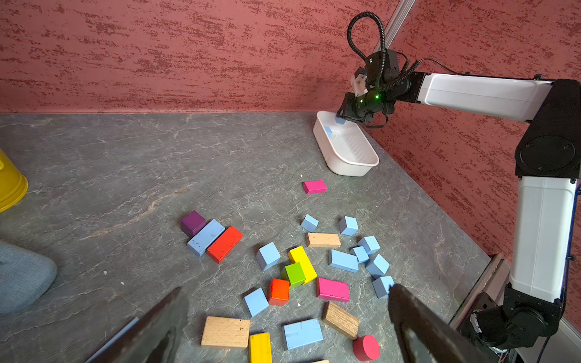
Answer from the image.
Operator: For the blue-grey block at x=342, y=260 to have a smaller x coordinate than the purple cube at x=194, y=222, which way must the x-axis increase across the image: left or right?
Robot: Left.
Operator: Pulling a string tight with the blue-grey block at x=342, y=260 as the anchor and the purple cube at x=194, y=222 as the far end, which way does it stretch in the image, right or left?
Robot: Left.
